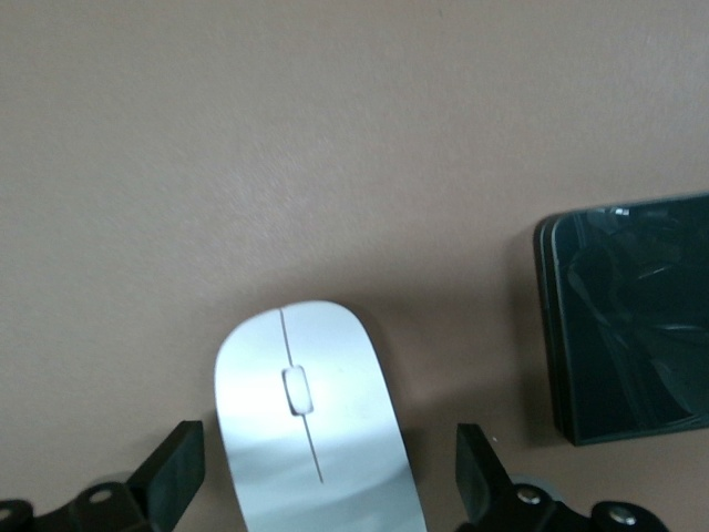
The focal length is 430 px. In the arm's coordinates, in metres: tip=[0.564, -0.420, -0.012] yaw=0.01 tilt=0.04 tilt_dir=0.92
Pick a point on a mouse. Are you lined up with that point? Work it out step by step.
Mouse: pixel (315, 427)
Going straight down, the gripper lands at: (331, 433)
Error right in the picture ≈ -0.003 m
Error up in the picture ≈ 0.015 m
Picture right, in the arm's axes = (cos(yaw), sin(yaw)) = (cos(0.01), sin(0.01)) = (1.000, 0.010)
Picture up, in the arm's axes = (-sin(yaw), cos(yaw)) = (-0.010, 1.000)
Move = error right · picture right + error up · picture up = -0.003 · (1.000, 0.010) + 0.015 · (-0.010, 1.000) = (-0.003, 0.015) m
New position = tip + move = (0.564, -0.420) + (-0.003, 0.015) = (0.561, -0.405) m
Length of the move = √((-0.003)² + 0.015²) = 0.015 m
Lined up (within 0.02 m)? 0.015 < 0.02, so yes
